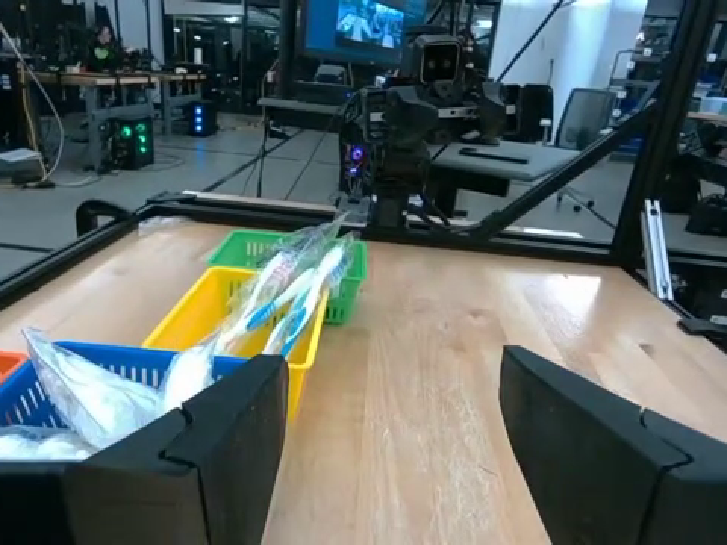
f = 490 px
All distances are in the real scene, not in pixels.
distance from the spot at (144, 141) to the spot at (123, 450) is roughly 201.9 inches
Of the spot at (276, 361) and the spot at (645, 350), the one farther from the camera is the spot at (645, 350).
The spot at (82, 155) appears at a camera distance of 172.5 inches.
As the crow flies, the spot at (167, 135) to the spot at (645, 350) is 239.5 inches.
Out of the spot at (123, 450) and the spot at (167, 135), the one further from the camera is the spot at (167, 135).
